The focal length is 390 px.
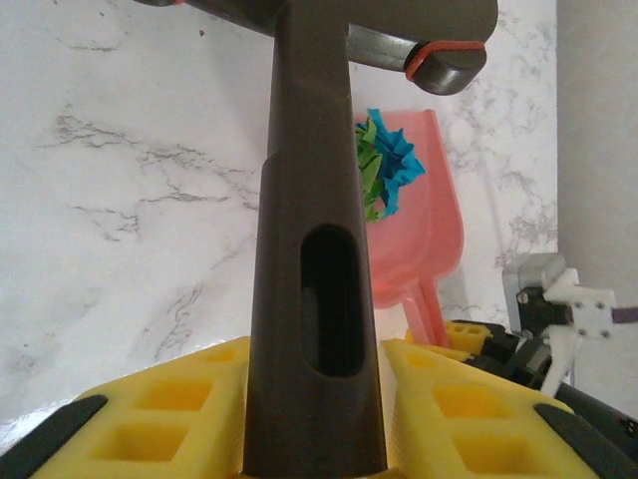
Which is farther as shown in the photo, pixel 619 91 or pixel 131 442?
pixel 619 91

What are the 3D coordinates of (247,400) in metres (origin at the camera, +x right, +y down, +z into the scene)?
(-0.012, 0.029, 0.069)

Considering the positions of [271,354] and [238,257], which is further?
[238,257]

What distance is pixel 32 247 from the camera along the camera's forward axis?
164 mm

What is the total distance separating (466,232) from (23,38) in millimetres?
357

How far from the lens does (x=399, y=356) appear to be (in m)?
0.083

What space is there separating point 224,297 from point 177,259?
36 millimetres

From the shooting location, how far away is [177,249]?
0.204 metres

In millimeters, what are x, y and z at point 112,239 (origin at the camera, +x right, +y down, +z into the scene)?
(-97, 1, 183)

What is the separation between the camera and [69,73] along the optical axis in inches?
6.60

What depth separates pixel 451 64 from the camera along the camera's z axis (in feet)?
0.398

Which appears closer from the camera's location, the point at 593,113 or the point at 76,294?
the point at 76,294

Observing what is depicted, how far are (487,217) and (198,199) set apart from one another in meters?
0.315

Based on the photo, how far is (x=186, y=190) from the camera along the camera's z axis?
20.4 centimetres

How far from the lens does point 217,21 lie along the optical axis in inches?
8.19

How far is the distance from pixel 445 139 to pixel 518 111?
0.154m

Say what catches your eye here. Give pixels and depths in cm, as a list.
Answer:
- brush (309, 200): 7.9 cm
- paper scraps (389, 170): 26.1 cm

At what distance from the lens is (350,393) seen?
0.219 feet
